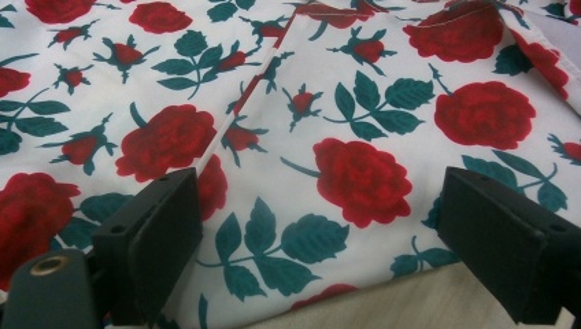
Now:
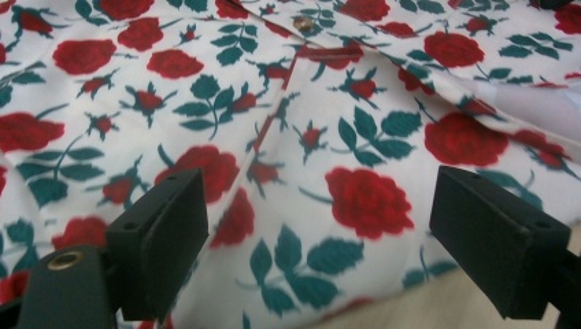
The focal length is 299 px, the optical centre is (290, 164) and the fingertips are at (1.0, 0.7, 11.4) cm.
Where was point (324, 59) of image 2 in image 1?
[327, 17]
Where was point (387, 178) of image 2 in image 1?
[385, 154]
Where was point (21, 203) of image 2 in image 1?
out of view
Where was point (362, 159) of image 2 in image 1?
[358, 131]
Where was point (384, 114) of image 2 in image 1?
[390, 82]
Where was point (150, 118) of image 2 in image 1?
[125, 73]
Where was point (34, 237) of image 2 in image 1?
out of view
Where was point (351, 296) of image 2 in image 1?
[329, 283]
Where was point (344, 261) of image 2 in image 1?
[324, 244]
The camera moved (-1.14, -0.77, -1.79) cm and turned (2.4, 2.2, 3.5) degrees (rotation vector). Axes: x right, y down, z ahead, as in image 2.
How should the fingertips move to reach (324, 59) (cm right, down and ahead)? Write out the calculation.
Match in image 1: (327, 17)
Lens distortion: small
Corrected for the turn = (327, 17) rotated by (-2.4, -2.2, -3.5) degrees = (306, 31)
Parallax in y = 31 - 59 = -28 px
Pixels from centre = 31 - 164 = -133 px
Depth = (focal length * move down - pixels from centre * move ahead) / parallax = (299 * (-0.77) - (-133) * (-1.79)) / (-28) = (-230.23 - 238.07) / (-28) = -468.3 / (-28) = 16.7 cm
Right of the camera = (x - centre x) * depth / focal length = (324 - 290) * 16.7 / 299 = 1.9 cm
Down from the camera = (y - centre y) * depth / focal length = (59 - 164) * 16.7 / 299 = -5.9 cm
Offset = (right, down, depth) - fingertips = (1.9, -5.9, 16.7) - (1.0, 0.7, 11.4) = (0.9, -6.6, 5.3) cm
Between the fingers? no
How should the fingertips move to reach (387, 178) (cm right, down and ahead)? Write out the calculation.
Match in image 1: (385, 154)
Lens distortion: small
Corrected for the turn = (385, 154) rotated by (-2.4, -2.2, -3.5) degrees = (372, 161)
Parallax in y = 161 - 178 = -17 px
Pixels from centre = 161 - 164 = -3 px
Depth = (focal length * move down - pixels from centre * move ahead) / parallax = (299 * (-0.77) - (-3) * (-1.79)) / (-17) = (-230.23 - 5.37) / (-17) = -235.6 / (-17) = 13.9 cm
Right of the camera = (x - centre x) * depth / focal length = (387 - 290) * 13.9 / 299 = 4.5 cm
Down from the camera = (y - centre y) * depth / focal length = (178 - 164) * 13.9 / 299 = 0.7 cm
Offset = (right, down, depth) - fingertips = (4.5, 0.7, 13.9) - (1.0, 0.7, 11.4) = (3.5, 0.0, 2.5) cm
Between the fingers? no
